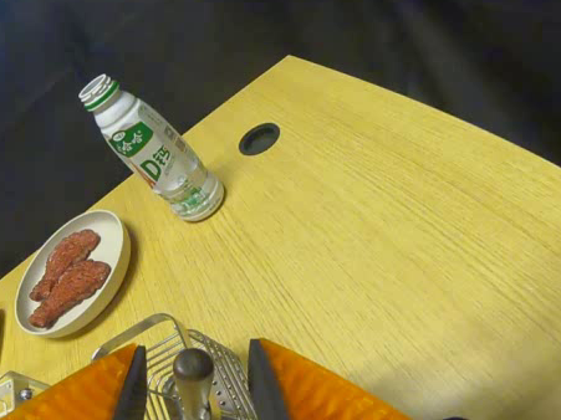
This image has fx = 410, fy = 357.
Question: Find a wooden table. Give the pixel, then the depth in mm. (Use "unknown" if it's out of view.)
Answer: (447,271), 251 millimetres

